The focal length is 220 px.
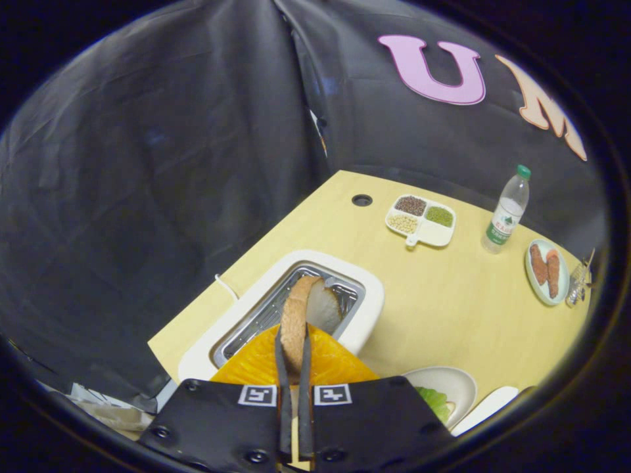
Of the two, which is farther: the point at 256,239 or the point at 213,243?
the point at 256,239

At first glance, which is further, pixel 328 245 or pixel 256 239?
pixel 256 239

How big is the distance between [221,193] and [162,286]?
39.5cm

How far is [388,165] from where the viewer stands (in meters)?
0.670

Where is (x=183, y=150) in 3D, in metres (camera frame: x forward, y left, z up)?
(0.446, 0.340, 0.266)

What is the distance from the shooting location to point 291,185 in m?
0.742

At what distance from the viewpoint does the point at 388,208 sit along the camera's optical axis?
0.523 meters

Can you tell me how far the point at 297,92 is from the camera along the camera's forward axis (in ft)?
1.793

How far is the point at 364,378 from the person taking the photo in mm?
74

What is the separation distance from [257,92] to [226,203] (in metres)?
0.418

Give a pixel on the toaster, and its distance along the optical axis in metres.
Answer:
[359, 315], 0.163 metres

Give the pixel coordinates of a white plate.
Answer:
(455,384)

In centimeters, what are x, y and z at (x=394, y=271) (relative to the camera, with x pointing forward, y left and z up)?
(37.9, -14.9, -7.3)

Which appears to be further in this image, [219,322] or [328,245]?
[328,245]

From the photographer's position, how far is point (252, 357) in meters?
0.089

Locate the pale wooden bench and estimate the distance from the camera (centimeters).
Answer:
[448, 309], 30.3 centimeters

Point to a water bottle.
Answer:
(506, 213)

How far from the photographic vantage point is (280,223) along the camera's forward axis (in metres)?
0.516

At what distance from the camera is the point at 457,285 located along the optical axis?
335 mm

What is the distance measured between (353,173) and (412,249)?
15.35 inches

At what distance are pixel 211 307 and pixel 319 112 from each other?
730mm
